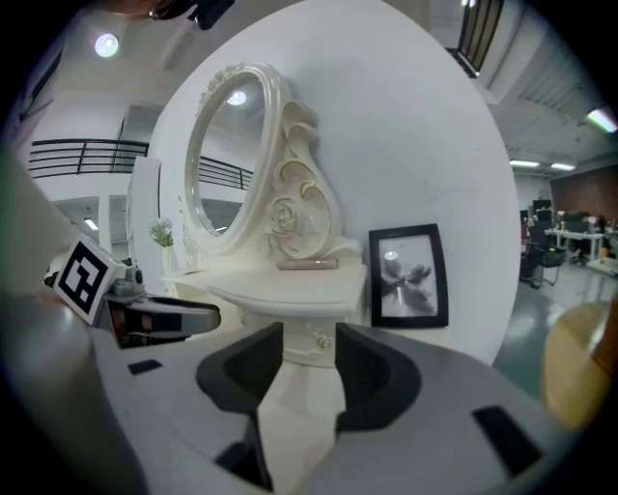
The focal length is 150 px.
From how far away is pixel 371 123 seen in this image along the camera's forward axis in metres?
0.21

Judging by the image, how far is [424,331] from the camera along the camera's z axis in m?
0.16

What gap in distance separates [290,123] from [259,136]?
0.13m

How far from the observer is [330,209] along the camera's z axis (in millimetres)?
220

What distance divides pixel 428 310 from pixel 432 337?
38 millimetres

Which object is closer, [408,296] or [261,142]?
[408,296]

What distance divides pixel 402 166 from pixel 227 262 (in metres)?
0.46

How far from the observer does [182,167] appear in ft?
1.47

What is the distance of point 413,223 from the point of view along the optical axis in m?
0.20

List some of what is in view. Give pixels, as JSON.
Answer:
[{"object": "ornate knob", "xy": [319, 341]}]

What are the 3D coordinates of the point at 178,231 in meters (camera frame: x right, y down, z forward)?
(-0.600, -0.085, 0.528)

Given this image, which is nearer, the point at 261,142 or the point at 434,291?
the point at 434,291

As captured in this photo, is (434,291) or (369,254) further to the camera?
(369,254)

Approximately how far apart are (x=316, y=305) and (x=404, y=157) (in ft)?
0.87

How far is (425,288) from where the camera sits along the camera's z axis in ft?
0.56

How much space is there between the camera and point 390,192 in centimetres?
21.5

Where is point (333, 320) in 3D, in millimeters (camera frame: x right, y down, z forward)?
(23, 66, 127)

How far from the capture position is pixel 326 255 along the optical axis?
0.767ft
